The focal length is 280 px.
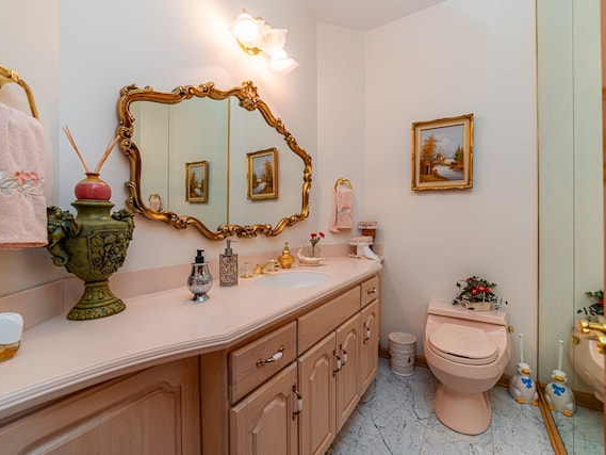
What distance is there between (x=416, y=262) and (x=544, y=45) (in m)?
1.59

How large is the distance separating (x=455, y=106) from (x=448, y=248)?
1040mm

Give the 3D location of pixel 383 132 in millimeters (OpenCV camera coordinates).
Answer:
(672, -782, 2234)

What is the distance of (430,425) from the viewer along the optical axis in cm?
151

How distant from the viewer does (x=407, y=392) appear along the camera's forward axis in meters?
1.80

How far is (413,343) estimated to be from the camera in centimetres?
201

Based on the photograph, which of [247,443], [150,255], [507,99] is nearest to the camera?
[247,443]

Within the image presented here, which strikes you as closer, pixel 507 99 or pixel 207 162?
pixel 207 162

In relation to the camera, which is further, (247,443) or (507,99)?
(507,99)

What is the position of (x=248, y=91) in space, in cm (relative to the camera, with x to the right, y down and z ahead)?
(-30, -76, 155)

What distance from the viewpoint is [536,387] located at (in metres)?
1.67

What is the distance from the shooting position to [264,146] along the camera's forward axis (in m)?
1.70

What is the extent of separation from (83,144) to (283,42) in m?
1.22

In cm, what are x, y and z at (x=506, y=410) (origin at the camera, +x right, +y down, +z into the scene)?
(123, 110, 160)

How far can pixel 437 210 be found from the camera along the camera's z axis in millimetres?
2019

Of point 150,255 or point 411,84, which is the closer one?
point 150,255

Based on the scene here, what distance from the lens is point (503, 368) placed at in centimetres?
143

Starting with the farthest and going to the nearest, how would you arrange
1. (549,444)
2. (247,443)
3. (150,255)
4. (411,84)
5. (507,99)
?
1. (411,84)
2. (507,99)
3. (549,444)
4. (150,255)
5. (247,443)

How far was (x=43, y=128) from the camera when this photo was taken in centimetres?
79

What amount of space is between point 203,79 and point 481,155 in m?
1.81

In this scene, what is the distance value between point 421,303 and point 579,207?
1159mm

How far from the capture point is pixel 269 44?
1581mm

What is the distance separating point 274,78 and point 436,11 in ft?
4.51
